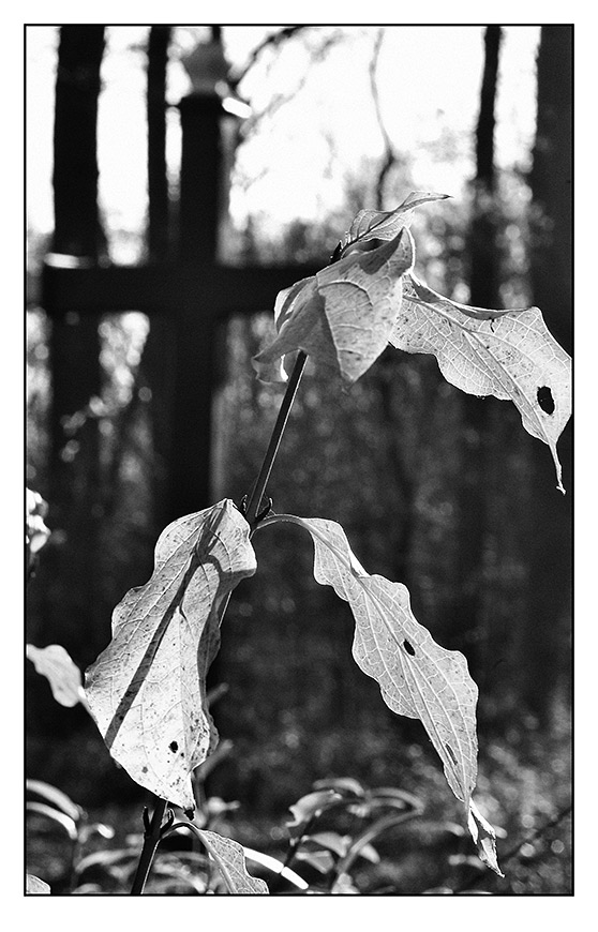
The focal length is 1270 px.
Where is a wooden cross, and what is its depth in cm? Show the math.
Pixel: (182, 298)
Edge pixels: (173, 516), (189, 95)
Span in the image = √((189 - 173)² + (516 - 95)²) = 421 px
Physical span ≈ 95.0 cm
Depth = focal length · physical span / span in the image = 1270 · 95.0 / 421 = 286.6 cm
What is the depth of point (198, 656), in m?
1.530
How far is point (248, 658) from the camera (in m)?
3.132
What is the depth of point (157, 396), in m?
3.139
